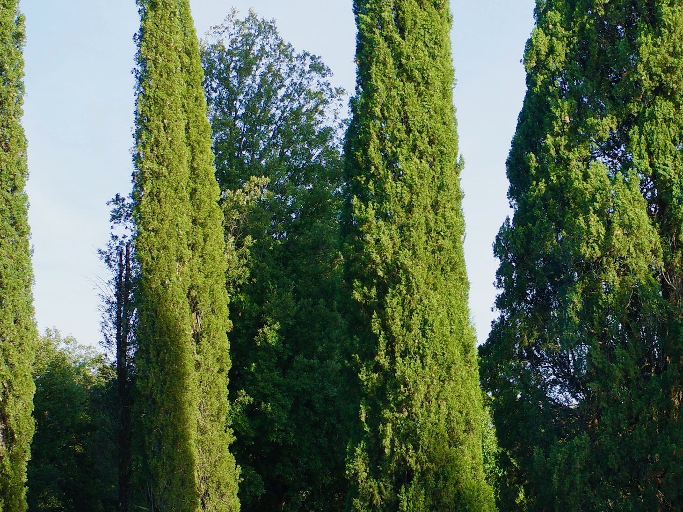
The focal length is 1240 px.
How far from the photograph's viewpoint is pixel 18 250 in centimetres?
2245

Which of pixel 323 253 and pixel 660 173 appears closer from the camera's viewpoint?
pixel 660 173

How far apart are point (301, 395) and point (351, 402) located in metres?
10.8

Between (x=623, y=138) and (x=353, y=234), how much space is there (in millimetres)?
5831

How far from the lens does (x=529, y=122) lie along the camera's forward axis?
18.8 m

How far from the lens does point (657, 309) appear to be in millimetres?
16836

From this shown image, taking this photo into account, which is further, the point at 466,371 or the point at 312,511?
the point at 312,511

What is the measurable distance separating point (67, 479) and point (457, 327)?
1563 centimetres

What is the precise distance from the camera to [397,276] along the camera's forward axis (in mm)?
13958

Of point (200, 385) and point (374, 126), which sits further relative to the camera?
point (200, 385)

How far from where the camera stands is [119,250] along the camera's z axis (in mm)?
26819

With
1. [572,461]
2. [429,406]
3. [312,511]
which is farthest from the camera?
[312,511]

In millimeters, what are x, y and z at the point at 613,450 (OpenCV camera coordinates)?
(3732, 2667, 16616)

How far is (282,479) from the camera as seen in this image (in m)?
25.6

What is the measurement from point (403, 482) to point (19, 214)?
1147 cm

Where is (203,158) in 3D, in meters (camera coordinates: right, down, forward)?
(-2.29, -1.65, 21.39)

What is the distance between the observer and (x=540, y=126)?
18575 millimetres

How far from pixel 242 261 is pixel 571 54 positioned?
9.27 metres

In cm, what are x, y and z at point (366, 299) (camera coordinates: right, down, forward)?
(30, 49, 1404)

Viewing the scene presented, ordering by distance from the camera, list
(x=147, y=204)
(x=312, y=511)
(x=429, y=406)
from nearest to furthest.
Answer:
1. (x=429, y=406)
2. (x=147, y=204)
3. (x=312, y=511)

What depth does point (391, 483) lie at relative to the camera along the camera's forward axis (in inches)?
534

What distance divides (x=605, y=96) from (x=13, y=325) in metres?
10.8

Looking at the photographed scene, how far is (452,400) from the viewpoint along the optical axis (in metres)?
13.7
